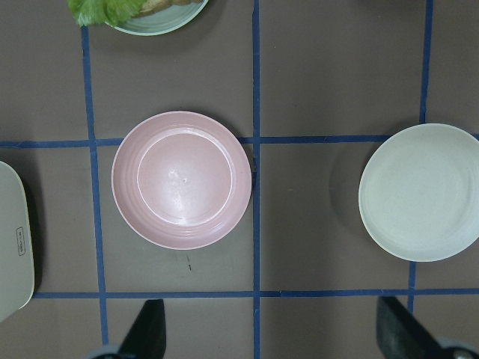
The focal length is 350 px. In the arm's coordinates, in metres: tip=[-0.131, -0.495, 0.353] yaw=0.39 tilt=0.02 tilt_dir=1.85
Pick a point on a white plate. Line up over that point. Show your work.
White plate: at (420, 194)
Spot straight below the gripper: (251, 196)
Gap right in the picture ≈ 0.251 m
Gap up in the picture ≈ -0.002 m
Picture right, in the arm's axes = (cos(yaw), sin(yaw)) = (cos(0.39), sin(0.39)) = (0.925, 0.380)
Picture up, in the arm's axes = (-sin(yaw), cos(yaw)) = (-0.380, 0.925)
Move = gap right × picture right + gap up × picture up = 0.251 × (0.925, 0.380) + (-0.002) × (-0.380, 0.925) = (0.233, 0.094) m
Goal = tip + move = (-0.131, -0.495) + (0.233, 0.094) = (0.102, -0.401) m
Distance to move = √(0.233² + 0.094²) = 0.251 m
Lined up already (within 0.02 m)? 0.251 ≥ 0.02, so no
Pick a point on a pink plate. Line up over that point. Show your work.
Pink plate: at (182, 172)
Spot straight below the gripper: (251, 196)
Gap right in the picture ≈ -0.103 m
Gap up in the picture ≈ 0.039 m
Picture right, in the arm's axes = (cos(yaw), sin(yaw)) = (cos(0.39), sin(0.39)) = (0.925, 0.380)
Picture up, in the arm's axes = (-sin(yaw), cos(yaw)) = (-0.380, 0.925)
Move = gap right × picture right + gap up × picture up = -0.103 × (0.925, 0.380) + 0.039 × (-0.380, 0.925) = (-0.110, -0.003) m
Goal = tip + move = (-0.131, -0.495) + (-0.110, -0.003) = (-0.241, -0.498) m
Distance to move = √((-0.110)² + (-0.003)²) = 0.110 m
Lined up already (within 0.02 m)? 0.110 ≥ 0.02, so no
